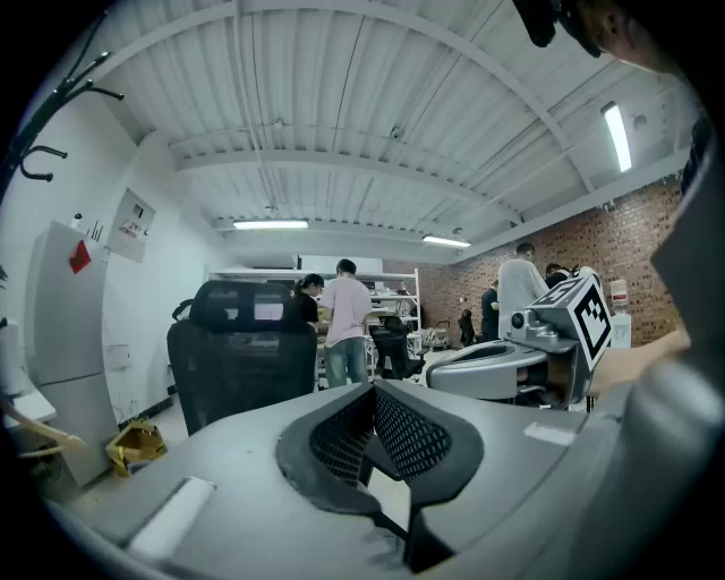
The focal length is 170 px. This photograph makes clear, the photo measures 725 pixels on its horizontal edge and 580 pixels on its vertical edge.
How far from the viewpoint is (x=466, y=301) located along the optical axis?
3832 millimetres

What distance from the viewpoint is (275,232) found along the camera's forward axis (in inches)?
123.59

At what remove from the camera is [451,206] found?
8.335 ft

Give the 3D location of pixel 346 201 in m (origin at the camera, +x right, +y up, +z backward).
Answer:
(-0.310, 1.421, -2.466)

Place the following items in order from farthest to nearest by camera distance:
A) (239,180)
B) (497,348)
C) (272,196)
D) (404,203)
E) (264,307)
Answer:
1. (404,203)
2. (272,196)
3. (239,180)
4. (264,307)
5. (497,348)

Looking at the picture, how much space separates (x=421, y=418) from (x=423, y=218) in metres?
3.376

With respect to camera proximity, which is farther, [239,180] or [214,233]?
[214,233]

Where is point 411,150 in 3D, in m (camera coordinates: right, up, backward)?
(0.504, 1.569, -1.531)

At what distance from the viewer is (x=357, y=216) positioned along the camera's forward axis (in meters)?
2.939

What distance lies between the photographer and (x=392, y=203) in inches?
100.33

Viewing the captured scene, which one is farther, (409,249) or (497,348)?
(409,249)

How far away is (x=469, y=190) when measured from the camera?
6.739ft

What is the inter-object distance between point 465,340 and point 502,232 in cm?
237.4

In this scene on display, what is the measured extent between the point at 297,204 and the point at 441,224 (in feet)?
8.841

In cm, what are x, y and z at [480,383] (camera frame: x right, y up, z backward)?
(9.1, -7.3, -11.1)

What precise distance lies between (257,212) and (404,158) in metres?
2.469

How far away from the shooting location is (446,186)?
6.353 ft

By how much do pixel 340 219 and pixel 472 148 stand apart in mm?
2325

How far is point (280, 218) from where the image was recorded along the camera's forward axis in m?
2.778

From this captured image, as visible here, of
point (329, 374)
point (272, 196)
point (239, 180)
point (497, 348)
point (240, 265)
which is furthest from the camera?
point (240, 265)

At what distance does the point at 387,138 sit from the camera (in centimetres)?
139.5

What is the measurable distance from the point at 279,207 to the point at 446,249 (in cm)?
394.6

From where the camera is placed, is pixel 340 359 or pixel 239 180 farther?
pixel 239 180
